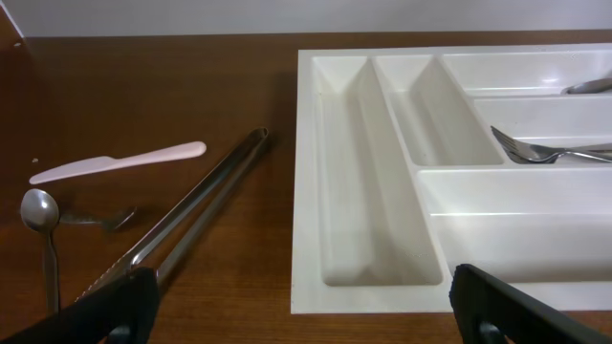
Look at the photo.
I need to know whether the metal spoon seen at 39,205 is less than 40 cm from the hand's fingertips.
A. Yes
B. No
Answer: A. Yes
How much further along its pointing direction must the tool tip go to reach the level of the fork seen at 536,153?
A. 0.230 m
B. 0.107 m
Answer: A. 0.230 m
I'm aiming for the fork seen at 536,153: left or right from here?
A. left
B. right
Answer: B. right
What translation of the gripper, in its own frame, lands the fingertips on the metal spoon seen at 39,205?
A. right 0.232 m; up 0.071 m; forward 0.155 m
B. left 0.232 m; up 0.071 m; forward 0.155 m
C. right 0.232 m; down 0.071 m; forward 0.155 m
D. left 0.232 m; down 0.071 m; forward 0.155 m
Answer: D. left 0.232 m; down 0.071 m; forward 0.155 m
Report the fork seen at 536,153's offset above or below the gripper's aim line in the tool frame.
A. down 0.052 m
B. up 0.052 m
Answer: A. down 0.052 m
